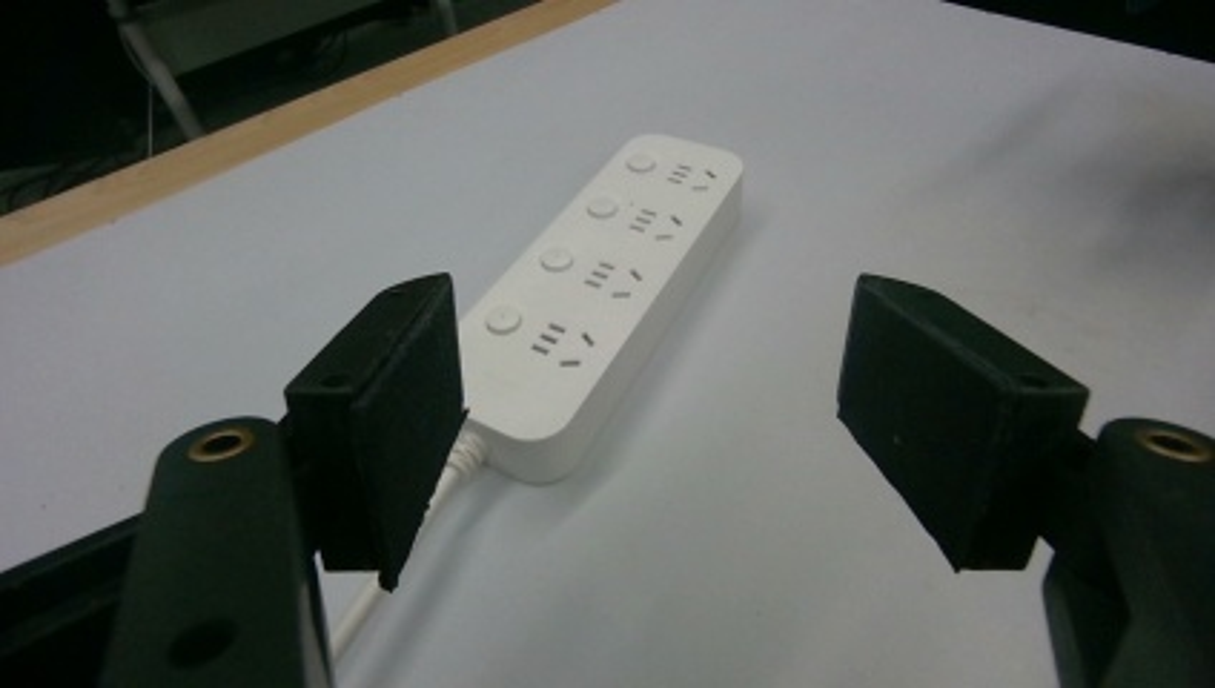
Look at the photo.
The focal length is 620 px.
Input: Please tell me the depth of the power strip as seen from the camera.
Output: 10.2 inches
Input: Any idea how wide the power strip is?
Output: 2.8 inches
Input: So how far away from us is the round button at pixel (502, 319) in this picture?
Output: 10.4 inches
